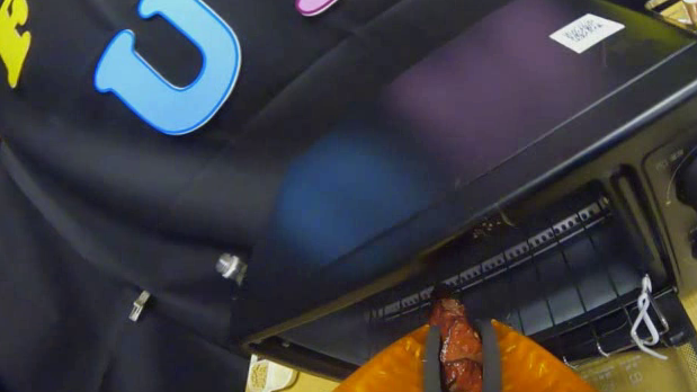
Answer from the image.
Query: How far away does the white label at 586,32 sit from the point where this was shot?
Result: Approximately 13.9cm.
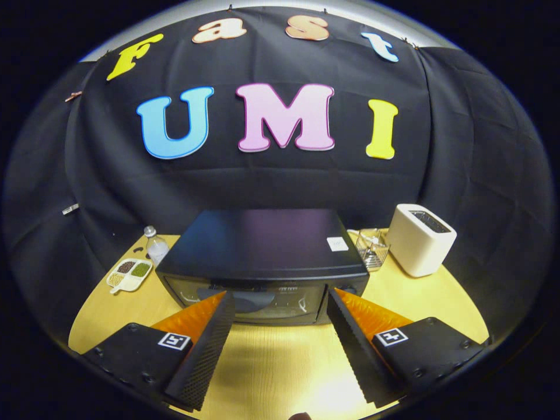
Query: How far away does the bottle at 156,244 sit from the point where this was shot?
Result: Approximately 38.4cm.
